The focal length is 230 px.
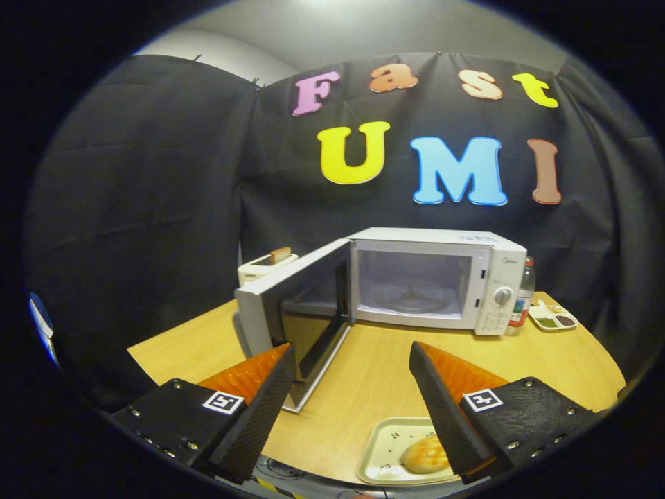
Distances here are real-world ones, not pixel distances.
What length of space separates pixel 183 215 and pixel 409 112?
3.346ft

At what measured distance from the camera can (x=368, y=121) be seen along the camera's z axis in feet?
2.588

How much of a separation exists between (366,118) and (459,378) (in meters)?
0.998

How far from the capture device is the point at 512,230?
60.5cm

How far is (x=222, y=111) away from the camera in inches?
32.17

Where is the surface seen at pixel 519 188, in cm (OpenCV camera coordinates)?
(64.2, -25.7, 56.7)

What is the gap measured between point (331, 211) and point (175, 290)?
0.754m

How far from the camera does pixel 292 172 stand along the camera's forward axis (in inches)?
37.17

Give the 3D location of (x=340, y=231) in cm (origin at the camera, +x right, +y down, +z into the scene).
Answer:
(3.1, -8.0, 89.4)

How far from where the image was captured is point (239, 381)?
0.088 m

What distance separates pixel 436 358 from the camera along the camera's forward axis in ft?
0.350

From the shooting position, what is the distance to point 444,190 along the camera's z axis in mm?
704

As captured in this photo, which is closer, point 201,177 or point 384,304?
point 384,304

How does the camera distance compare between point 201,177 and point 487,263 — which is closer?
point 487,263

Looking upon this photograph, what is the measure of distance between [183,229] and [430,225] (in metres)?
0.964

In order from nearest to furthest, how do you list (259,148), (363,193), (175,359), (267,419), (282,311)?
(267,419) → (282,311) → (175,359) → (363,193) → (259,148)

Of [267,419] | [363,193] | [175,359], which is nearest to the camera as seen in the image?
[267,419]

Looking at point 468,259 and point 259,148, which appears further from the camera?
point 259,148

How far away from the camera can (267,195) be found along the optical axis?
3.304 ft

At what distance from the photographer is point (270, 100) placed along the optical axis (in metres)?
0.963

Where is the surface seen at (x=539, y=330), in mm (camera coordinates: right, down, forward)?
(507, 228, 345)

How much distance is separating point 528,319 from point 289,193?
1028 millimetres

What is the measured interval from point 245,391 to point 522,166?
0.945 m
